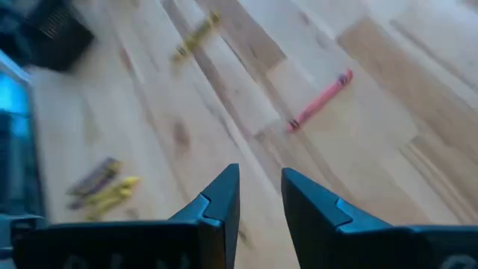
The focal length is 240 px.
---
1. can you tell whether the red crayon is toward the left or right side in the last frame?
Right.
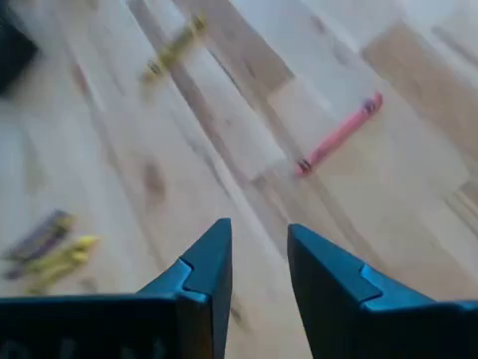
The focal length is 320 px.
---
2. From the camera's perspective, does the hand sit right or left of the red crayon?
Left.
